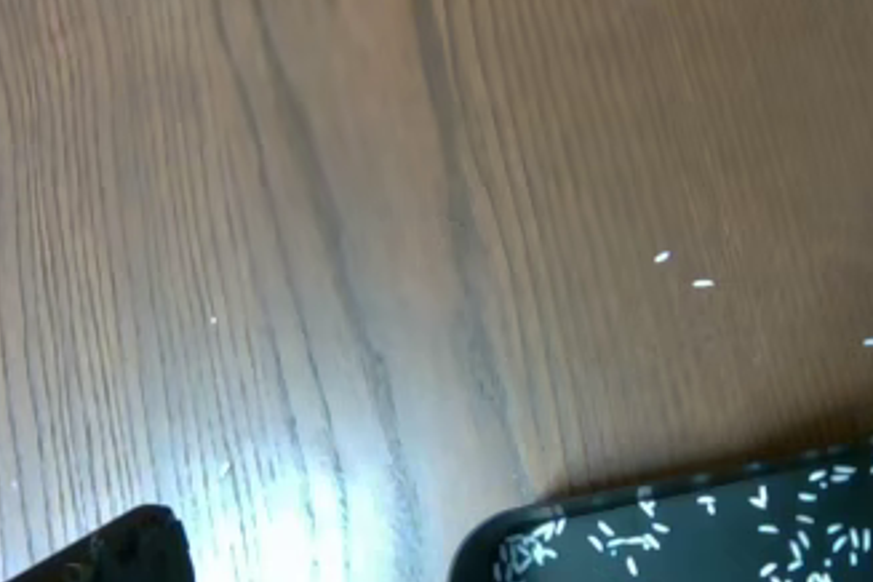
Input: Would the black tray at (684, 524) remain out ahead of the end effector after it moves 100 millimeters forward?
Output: yes
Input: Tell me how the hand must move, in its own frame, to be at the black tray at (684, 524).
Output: right by 4.7 centimeters; down by 15.8 centimeters; forward by 16.6 centimeters
